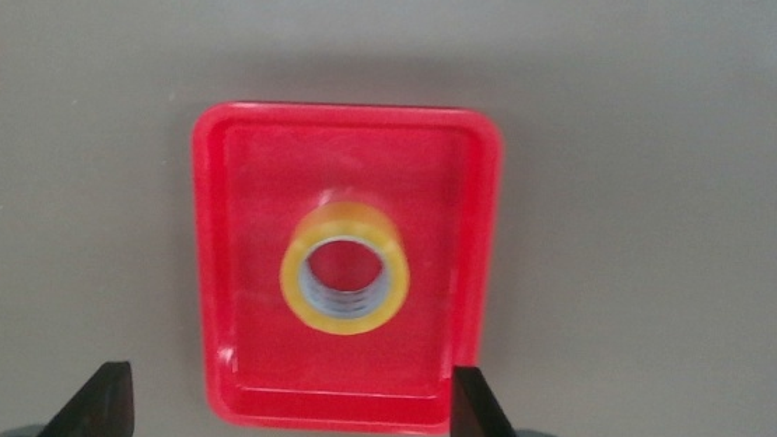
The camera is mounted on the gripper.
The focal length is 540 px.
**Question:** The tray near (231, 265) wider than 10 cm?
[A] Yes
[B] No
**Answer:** A

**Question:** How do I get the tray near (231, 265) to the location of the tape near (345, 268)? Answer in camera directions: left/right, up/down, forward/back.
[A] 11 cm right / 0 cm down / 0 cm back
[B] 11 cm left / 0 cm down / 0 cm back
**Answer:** A

